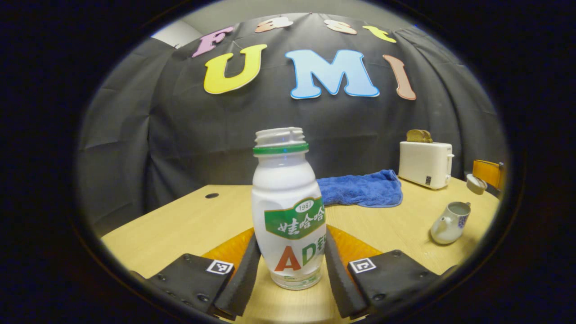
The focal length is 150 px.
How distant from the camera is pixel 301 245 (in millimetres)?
89

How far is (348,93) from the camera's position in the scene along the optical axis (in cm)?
48.5

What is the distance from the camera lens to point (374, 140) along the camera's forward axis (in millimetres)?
516

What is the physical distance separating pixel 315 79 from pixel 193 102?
2.015 feet

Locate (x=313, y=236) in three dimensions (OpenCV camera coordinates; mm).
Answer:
(19, 60, 93)

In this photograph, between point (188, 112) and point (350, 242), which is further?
point (188, 112)

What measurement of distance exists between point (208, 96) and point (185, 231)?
65.6 cm

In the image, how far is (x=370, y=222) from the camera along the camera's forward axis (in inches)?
9.75

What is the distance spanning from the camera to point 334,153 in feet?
1.806

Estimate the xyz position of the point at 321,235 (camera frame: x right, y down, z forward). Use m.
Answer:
(0.026, 0.064, 0.100)

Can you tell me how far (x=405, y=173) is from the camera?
445mm

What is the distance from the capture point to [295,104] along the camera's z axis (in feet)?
1.718

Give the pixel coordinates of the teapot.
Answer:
(450,222)

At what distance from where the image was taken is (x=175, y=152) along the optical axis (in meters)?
0.642

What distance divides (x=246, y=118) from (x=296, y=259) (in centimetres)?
58.9

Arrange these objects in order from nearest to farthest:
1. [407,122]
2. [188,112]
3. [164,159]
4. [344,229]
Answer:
[344,229] → [407,122] → [188,112] → [164,159]

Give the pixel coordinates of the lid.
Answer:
(474,183)

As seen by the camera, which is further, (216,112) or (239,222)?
(216,112)

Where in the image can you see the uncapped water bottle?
[288, 211]

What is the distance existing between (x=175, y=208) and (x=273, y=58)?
820 millimetres
